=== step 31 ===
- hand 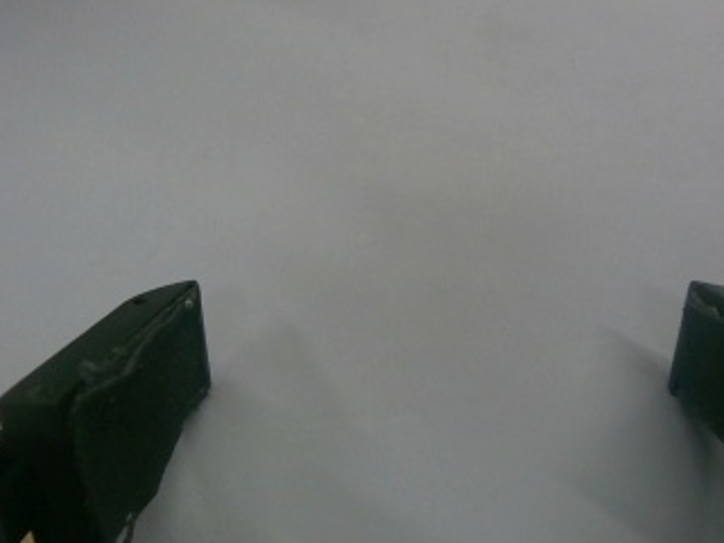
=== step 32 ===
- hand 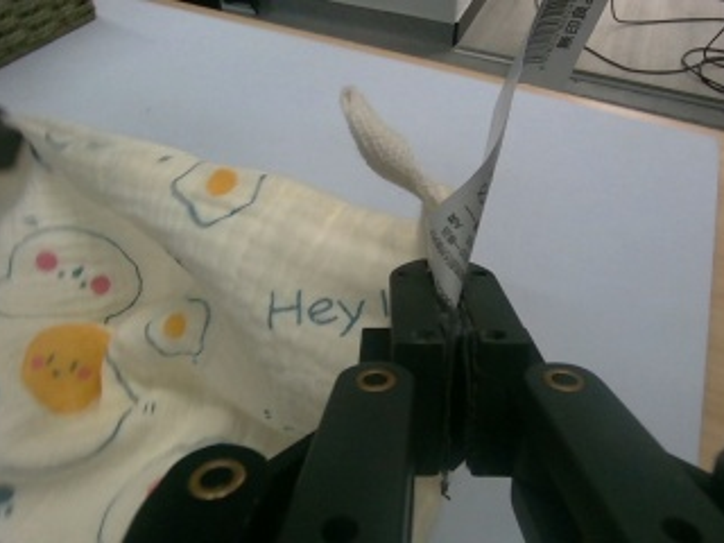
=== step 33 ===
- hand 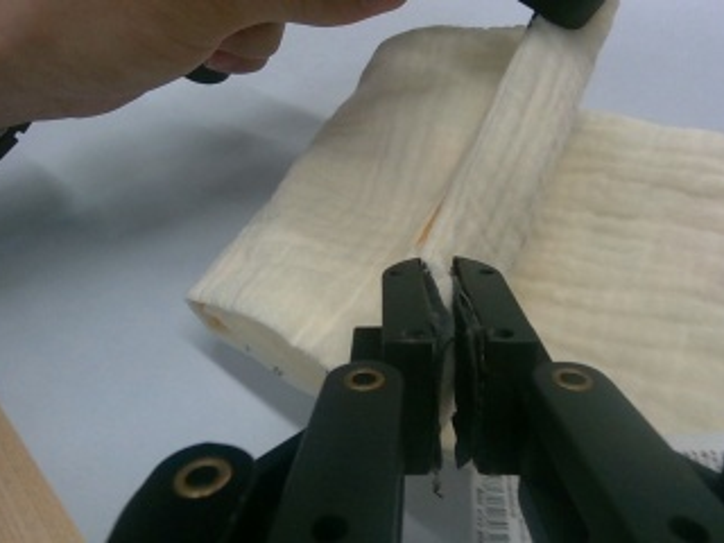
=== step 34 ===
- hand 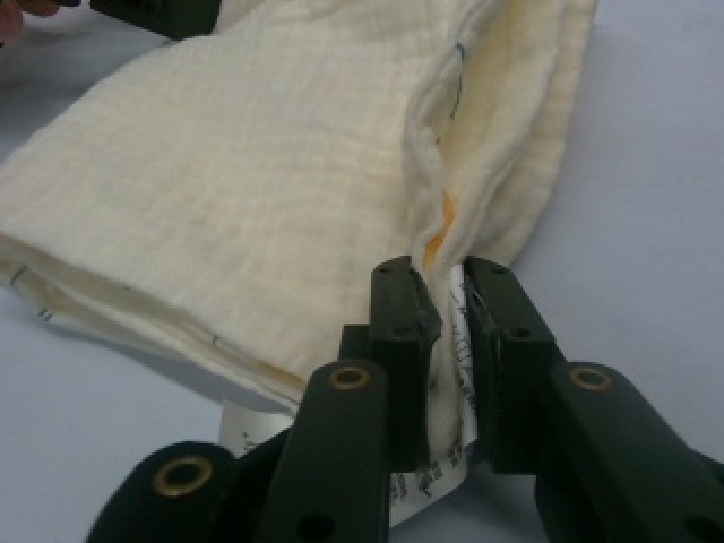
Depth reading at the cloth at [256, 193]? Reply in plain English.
The camera depth at the cloth at [256, 193] is 12.8 cm.
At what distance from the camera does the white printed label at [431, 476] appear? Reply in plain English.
In this image, the depth of the white printed label at [431, 476] is roughly 8.0 cm.
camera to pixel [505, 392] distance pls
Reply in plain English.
The image puts pixel [505, 392] at a depth of 7.2 cm.
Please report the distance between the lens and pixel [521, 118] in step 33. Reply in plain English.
From the lens, pixel [521, 118] in step 33 is about 12.7 cm away.
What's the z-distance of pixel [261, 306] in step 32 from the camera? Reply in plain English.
The camera is separated from pixel [261, 306] in step 32 by 17.7 cm.
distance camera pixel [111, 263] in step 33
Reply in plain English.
Relative to the camera, pixel [111, 263] in step 33 sits at a depth of 20.8 cm.
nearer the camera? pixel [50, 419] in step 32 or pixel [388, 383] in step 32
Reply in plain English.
Weighing pixel [50, 419] in step 32 against pixel [388, 383] in step 32 for camera distance, the nearer is pixel [388, 383] in step 32.
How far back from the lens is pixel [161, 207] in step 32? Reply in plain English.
In camera coordinates, pixel [161, 207] in step 32 has a depth of 19.2 cm.
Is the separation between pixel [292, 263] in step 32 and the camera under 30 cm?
yes
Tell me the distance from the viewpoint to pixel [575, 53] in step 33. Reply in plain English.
Seen from the camera, pixel [575, 53] in step 33 lies at a depth of 14.2 cm.
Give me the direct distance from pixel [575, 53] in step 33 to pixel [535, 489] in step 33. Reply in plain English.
From pixel [575, 53] in step 33 to pixel [535, 489] in step 33 it is 12.7 cm.
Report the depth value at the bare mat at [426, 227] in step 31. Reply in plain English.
From where the picture was taken, the bare mat at [426, 227] in step 31 is about 12.3 cm away.
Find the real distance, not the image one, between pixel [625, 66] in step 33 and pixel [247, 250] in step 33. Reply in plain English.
Taking depth into account, pixel [625, 66] in step 33 and pixel [247, 250] in step 33 are 19.0 cm apart.
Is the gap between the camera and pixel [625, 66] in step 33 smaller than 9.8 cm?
no
